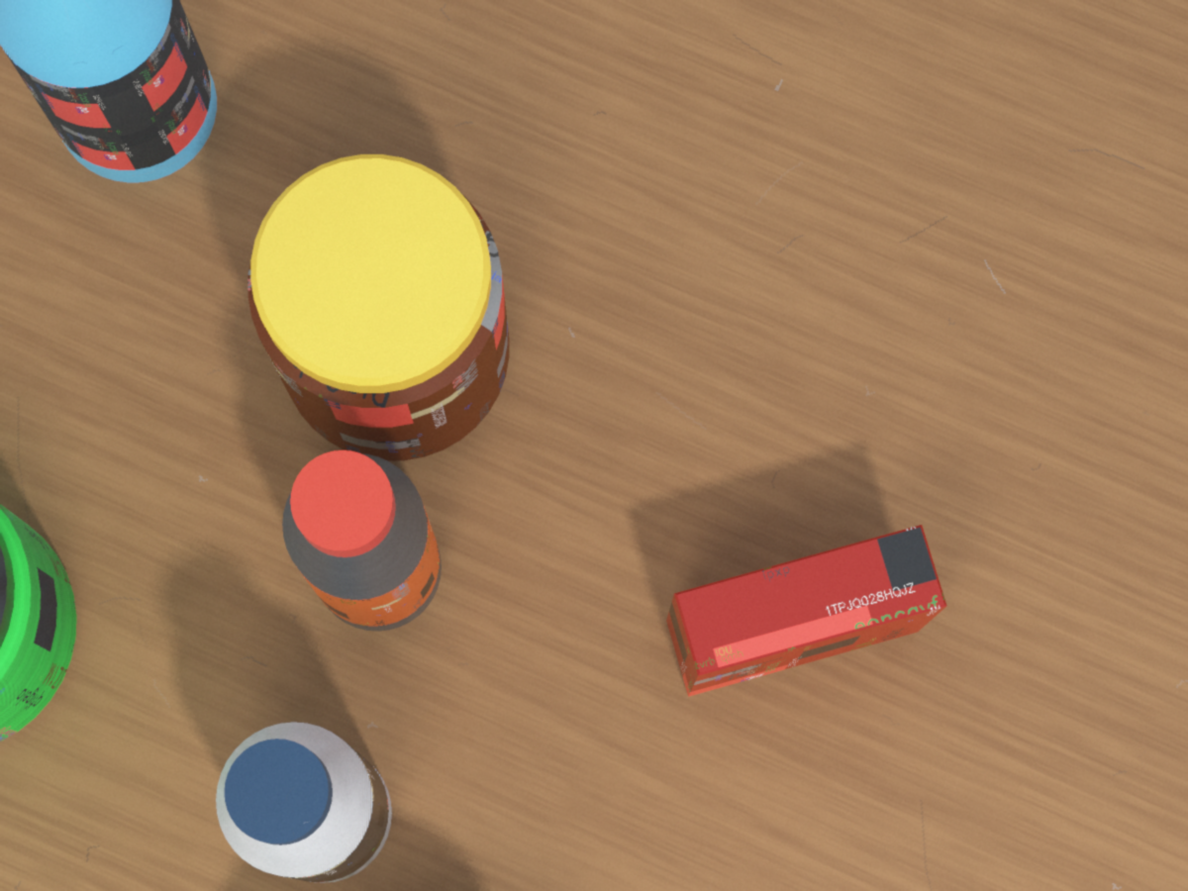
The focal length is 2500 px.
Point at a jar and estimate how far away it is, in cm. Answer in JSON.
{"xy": [381, 306], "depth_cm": 77.1}
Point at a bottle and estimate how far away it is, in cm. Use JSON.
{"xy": [303, 804], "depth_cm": 71.8}
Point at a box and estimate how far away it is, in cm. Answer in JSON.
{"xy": [804, 610], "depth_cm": 79.7}
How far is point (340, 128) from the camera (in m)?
0.902
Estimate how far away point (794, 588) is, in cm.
79.9
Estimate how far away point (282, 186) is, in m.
0.898
